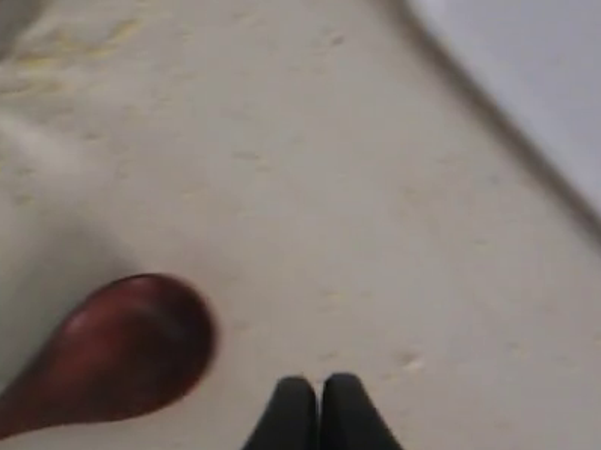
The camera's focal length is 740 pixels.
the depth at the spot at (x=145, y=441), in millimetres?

236 millimetres.

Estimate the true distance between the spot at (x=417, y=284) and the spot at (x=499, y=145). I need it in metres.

0.064 metres.

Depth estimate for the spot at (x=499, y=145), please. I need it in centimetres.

27.9 centimetres.

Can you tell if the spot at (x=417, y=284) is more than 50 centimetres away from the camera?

No.

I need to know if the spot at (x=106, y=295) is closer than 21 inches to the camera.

Yes.

